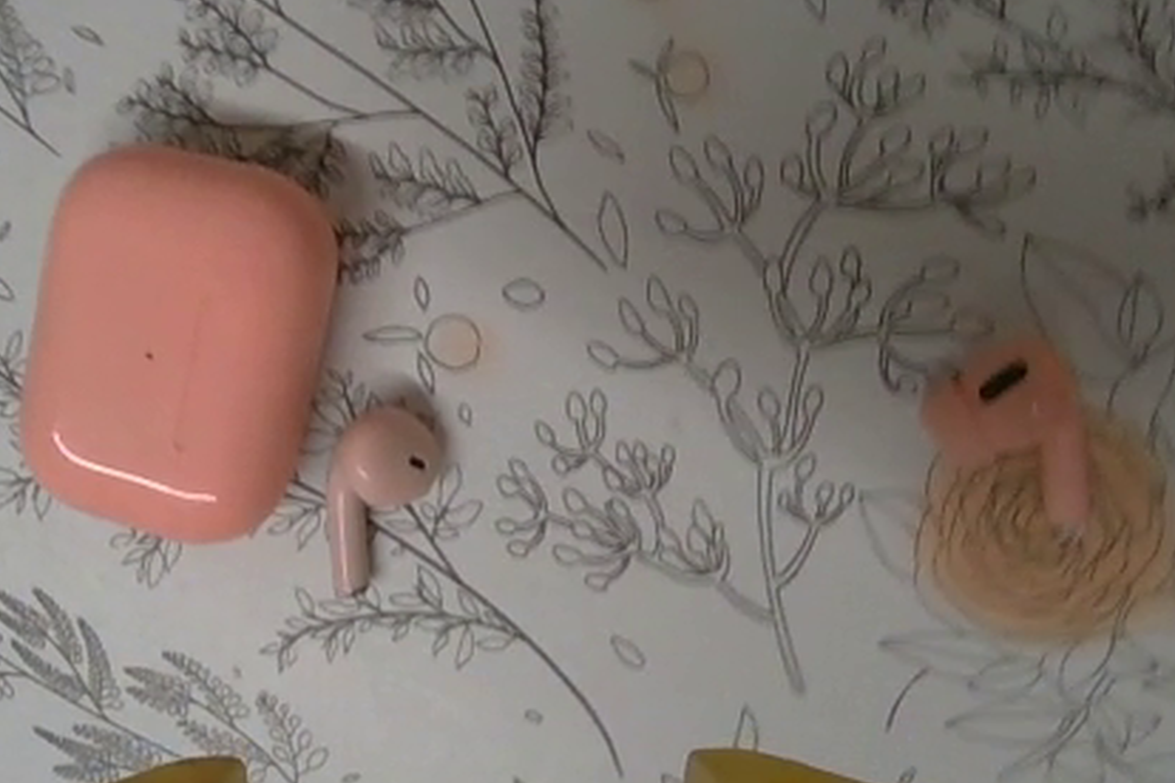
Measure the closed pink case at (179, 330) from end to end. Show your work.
Actual size ≈ 5.7 cm
Edge pixels: (140, 528), (214, 158)
Size in pixels = √((214 - 140)² + (528 - 158)²) = 377 px
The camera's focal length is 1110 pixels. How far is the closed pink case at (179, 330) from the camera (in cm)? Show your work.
Depth = focal length × actual size / size in pixels = 1110 × 5.7 / 377 = 16.8 cm
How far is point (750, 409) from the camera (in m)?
0.176
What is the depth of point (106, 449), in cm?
16.8
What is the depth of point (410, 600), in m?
0.187
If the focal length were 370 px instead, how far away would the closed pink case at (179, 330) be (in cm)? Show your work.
Depth = focal length × actual size / size in pixels = 370 × 5.7 / 377 = 5.6 cm
